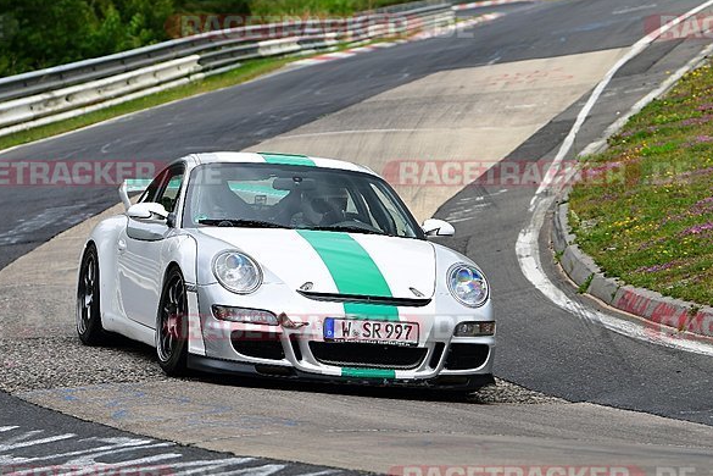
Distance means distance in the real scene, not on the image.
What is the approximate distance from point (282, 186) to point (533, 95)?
1527 cm

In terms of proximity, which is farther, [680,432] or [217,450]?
[680,432]

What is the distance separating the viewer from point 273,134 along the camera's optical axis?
22.6 meters

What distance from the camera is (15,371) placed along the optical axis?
8470mm

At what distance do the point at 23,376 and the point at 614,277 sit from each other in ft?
18.4

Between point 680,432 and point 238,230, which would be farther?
point 238,230

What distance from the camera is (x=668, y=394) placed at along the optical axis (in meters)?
8.57

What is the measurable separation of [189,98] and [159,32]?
12.1 meters

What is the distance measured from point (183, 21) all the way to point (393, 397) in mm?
37065

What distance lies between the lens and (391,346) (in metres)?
8.03

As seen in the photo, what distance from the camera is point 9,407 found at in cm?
729

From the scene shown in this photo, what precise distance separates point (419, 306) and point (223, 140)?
1429cm

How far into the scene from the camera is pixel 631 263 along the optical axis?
1227 cm

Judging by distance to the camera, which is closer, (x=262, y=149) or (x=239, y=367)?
(x=239, y=367)

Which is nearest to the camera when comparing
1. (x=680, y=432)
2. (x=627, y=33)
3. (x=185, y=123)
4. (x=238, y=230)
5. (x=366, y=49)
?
(x=680, y=432)

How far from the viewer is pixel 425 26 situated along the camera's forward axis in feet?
143

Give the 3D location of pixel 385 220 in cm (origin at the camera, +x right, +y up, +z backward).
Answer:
(19, 12, -947)

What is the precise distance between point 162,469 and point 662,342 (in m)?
5.37

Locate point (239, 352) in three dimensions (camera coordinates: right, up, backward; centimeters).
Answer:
(-65, -63, -792)

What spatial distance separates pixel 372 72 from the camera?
29.6 meters

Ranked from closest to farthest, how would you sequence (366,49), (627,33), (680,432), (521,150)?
(680,432), (521,150), (627,33), (366,49)

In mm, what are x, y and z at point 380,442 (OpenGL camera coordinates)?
(106, -890, -6242)

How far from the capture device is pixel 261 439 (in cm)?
625
